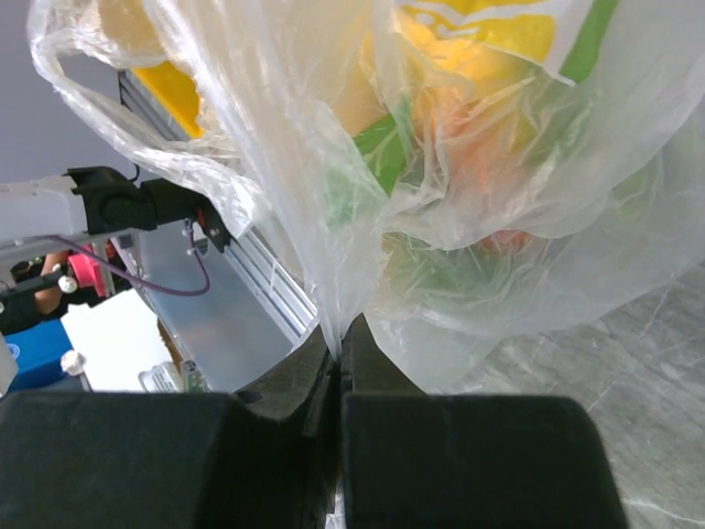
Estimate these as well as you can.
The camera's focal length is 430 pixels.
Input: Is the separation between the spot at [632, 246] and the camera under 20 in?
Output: yes
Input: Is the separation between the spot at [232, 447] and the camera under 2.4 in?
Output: yes
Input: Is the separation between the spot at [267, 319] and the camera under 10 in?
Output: no
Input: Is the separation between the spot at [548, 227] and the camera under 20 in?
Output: yes
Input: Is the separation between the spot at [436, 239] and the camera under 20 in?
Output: yes
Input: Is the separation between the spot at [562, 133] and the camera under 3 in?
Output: no
